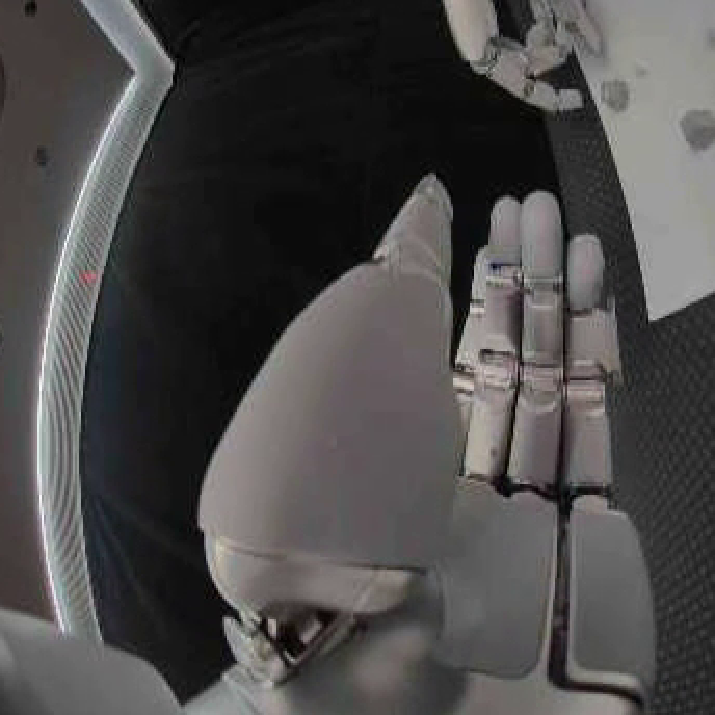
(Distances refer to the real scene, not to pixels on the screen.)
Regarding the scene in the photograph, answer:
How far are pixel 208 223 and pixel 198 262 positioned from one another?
0.366 feet

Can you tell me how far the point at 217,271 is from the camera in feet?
2.549

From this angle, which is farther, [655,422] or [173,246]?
[173,246]

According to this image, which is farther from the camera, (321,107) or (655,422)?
(321,107)

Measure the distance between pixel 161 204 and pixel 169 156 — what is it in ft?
0.730

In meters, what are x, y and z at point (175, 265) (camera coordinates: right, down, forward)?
(-0.615, -0.221, 0.830)

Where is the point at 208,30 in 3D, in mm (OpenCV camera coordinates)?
(-869, -1303, 980)

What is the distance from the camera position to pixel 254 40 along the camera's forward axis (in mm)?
991

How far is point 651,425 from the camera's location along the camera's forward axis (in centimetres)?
11.2

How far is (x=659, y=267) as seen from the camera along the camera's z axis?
97mm

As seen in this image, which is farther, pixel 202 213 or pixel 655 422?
pixel 202 213

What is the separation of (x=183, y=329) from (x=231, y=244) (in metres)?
0.248

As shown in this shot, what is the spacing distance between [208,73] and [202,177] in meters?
0.655

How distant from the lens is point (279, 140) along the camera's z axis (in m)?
0.814

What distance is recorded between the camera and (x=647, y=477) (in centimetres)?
11.3

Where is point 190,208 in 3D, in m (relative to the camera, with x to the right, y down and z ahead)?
(-0.607, -0.390, 0.860)

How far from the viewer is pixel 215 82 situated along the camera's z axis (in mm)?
1009

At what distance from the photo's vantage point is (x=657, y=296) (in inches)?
3.94

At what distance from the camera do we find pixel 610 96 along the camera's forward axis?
102 mm

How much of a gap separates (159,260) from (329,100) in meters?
0.732

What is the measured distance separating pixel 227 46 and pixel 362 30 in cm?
82.9
